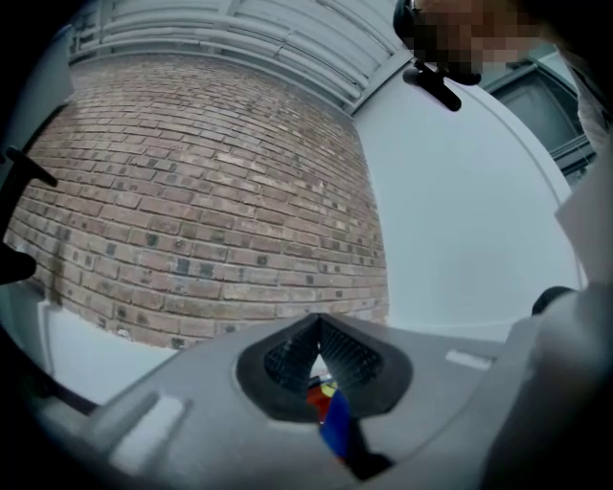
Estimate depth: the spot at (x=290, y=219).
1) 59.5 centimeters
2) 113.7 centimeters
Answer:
1
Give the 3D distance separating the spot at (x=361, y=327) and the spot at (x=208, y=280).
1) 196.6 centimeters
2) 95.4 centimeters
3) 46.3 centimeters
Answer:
3
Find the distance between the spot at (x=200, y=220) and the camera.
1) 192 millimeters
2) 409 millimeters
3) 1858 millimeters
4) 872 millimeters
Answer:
2
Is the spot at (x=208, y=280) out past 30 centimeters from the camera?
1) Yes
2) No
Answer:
1
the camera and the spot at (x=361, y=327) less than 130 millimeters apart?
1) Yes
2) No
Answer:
1
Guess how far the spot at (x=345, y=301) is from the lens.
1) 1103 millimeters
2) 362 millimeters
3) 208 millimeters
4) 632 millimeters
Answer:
4
